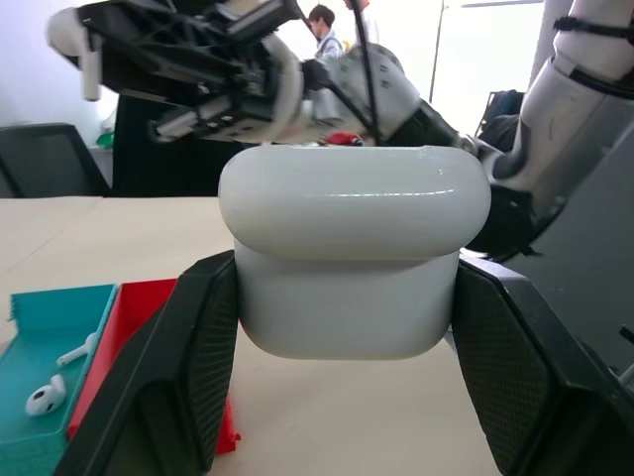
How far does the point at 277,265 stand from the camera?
0.273ft

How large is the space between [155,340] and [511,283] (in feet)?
0.214

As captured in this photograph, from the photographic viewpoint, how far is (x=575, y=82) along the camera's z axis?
0.249 m

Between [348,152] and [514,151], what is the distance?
28.3 cm

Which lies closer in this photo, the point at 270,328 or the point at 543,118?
the point at 270,328

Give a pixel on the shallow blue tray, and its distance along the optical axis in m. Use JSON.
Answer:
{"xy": [40, 336], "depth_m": 0.360}

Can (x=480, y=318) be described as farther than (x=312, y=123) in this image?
No

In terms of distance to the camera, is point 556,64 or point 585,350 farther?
point 556,64

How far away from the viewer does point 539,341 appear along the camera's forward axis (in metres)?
0.061

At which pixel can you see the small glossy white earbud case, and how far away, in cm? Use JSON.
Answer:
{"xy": [354, 247], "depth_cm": 7.4}

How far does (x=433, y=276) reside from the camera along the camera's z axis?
8.3cm

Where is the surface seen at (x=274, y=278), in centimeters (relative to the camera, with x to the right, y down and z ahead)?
(-0.9, 0.8, 8.4)

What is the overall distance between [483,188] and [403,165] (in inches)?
0.64

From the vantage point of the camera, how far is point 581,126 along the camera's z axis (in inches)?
10.17

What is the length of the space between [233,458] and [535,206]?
29.1 cm

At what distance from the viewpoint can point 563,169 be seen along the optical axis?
0.929 ft

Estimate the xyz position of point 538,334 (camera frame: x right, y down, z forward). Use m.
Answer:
(0.035, 0.015, 0.062)

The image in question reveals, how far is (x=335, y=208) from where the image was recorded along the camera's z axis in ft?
0.234

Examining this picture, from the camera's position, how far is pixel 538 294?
72mm
